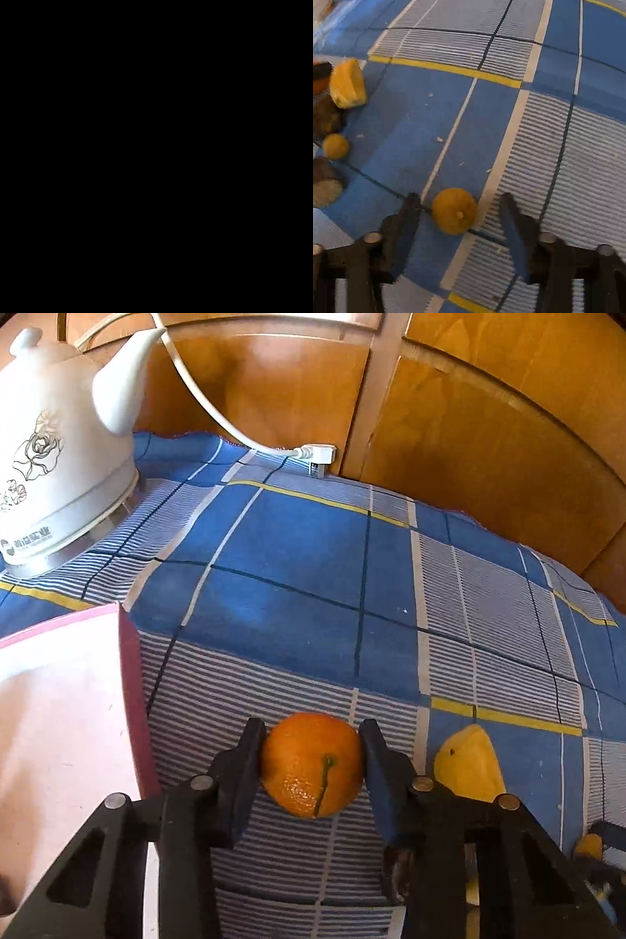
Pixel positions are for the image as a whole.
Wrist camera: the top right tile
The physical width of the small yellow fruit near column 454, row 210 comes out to 26 mm.
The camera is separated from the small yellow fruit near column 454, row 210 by 108 mm.
